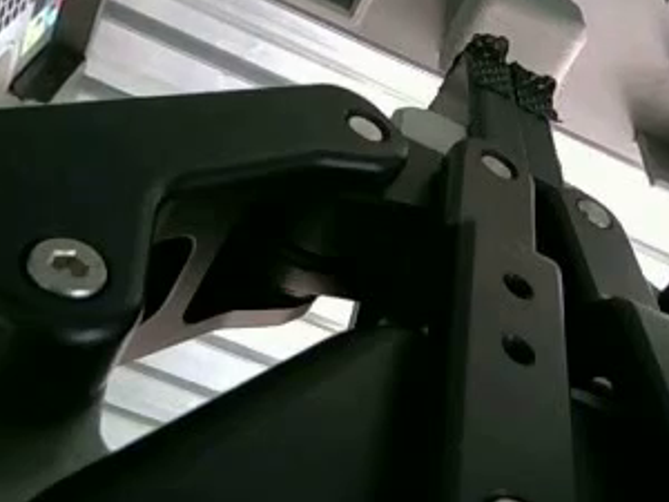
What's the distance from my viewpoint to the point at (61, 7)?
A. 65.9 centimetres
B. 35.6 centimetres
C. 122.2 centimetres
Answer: B
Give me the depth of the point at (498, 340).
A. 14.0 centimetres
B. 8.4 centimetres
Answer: B
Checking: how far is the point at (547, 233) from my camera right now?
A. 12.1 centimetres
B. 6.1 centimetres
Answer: A
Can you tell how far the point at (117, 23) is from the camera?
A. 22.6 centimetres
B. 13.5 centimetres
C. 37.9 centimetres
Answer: C
